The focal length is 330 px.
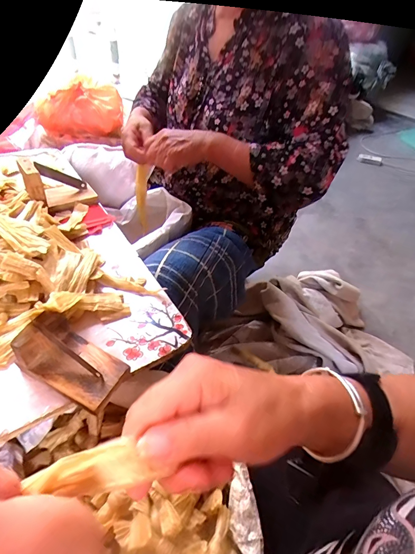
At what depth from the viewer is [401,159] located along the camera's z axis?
1922 millimetres

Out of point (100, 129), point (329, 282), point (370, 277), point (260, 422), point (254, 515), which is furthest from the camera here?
point (370, 277)

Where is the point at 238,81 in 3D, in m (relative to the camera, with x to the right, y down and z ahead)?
(0.055, -0.348, 0.589)

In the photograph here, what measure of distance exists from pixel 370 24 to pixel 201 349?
2127 millimetres

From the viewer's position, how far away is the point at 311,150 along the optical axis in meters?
0.55

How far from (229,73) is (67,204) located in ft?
1.22

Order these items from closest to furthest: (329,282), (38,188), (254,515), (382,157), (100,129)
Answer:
(254,515)
(38,188)
(100,129)
(329,282)
(382,157)

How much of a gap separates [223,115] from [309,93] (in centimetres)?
15.4

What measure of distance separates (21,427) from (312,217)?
1443mm

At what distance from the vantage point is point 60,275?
0.44 m

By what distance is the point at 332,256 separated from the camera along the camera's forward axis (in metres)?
1.24

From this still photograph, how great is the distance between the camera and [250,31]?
0.56 meters

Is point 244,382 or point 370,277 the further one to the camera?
point 370,277

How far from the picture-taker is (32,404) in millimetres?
349

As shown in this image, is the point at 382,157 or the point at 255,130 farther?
the point at 382,157

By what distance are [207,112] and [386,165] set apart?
1.63m

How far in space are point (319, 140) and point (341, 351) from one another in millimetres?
505

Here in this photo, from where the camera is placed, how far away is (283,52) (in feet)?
1.77

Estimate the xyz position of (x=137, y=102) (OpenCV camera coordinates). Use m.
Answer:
(-0.160, -0.398, 0.757)

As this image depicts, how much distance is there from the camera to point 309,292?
1.02 m

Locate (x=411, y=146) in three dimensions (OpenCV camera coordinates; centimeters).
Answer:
(123.3, -78.6, 200.4)

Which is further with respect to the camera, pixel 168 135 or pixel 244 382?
pixel 168 135

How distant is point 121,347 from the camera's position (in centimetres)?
41.1
